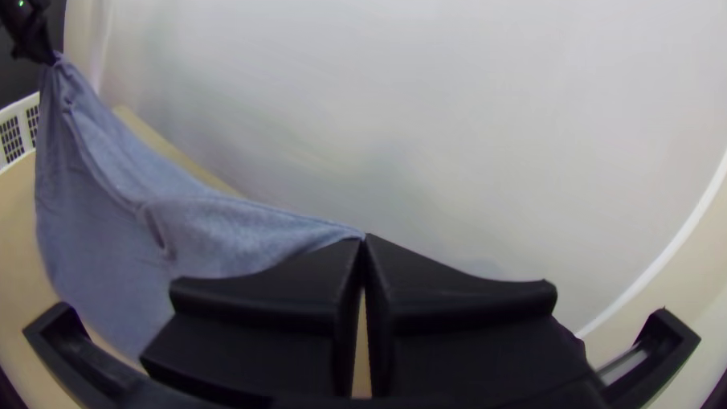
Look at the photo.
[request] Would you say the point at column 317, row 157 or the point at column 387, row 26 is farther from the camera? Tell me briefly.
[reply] Farther: the point at column 317, row 157
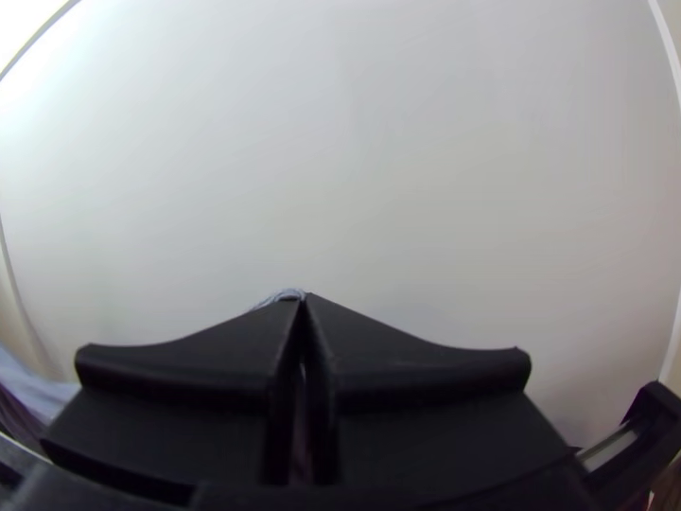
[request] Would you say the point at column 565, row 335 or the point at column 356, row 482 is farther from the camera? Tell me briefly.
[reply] Farther: the point at column 565, row 335
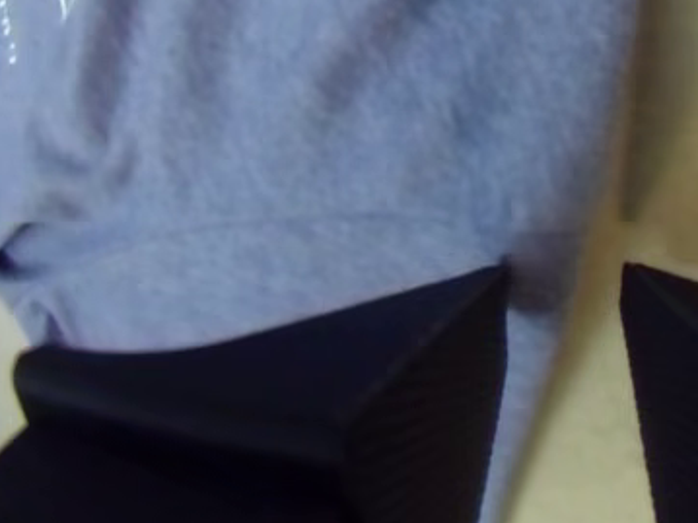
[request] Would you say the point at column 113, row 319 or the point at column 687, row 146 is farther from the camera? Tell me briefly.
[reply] Farther: the point at column 113, row 319
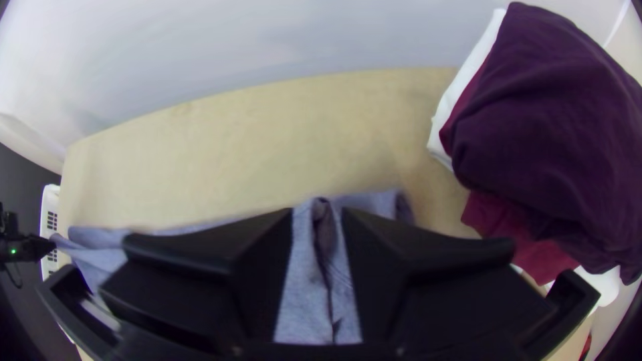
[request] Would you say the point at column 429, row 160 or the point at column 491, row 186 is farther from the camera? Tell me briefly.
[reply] Farther: the point at column 429, row 160
